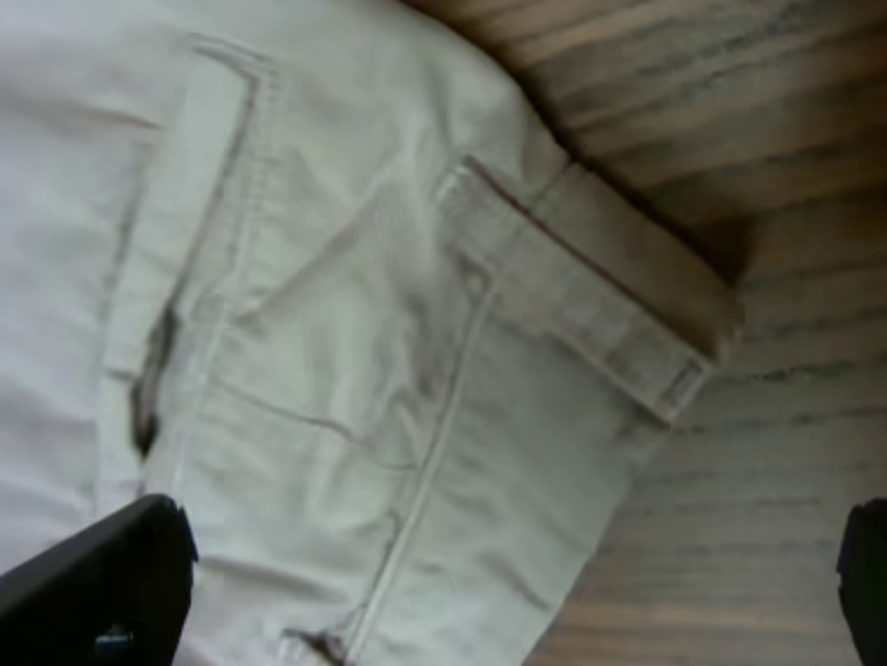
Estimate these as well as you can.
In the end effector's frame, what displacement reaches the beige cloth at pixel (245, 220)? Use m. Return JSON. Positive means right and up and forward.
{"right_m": -0.057, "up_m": 0.013, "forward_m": 0.076}
